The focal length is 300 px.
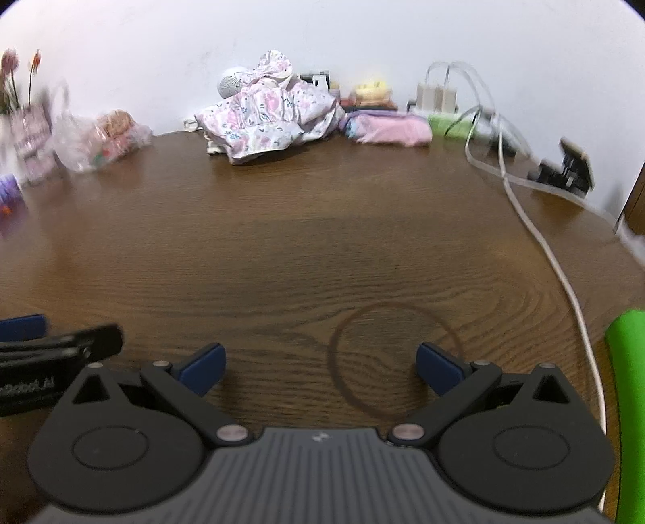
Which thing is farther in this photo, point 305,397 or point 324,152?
point 324,152

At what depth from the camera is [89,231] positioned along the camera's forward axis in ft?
0.928

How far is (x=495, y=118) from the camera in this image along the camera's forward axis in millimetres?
466

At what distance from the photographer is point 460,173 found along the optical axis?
34.3cm

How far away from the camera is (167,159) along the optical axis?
44.3 cm

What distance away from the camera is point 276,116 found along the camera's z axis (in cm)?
36.0

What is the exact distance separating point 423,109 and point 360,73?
0.536 ft

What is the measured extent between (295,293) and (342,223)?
0.090 m

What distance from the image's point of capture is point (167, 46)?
47.2 centimetres

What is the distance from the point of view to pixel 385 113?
41.4 centimetres

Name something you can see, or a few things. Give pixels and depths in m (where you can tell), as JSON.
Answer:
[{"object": "dark ring stain", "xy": [397, 359]}, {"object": "folded pink cloth", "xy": [389, 128], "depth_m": 0.406}, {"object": "round grey speaker", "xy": [230, 86], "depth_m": 0.496}, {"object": "crumpled floral pink-and-white garment", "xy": [268, 111], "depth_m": 0.357}, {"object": "brown wooden table", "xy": [282, 250], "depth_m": 0.232}]

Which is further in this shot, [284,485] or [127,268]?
[127,268]

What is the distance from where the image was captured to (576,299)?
0.564 feet

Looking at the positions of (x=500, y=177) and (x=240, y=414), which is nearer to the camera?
(x=240, y=414)

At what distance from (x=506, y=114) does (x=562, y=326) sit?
24.97 inches

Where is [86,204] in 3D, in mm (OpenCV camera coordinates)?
(-365, -108, 347)

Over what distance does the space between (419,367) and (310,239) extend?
0.466 feet

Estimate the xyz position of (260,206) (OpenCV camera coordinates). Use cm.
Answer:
(-6.3, -6.7, 28.7)
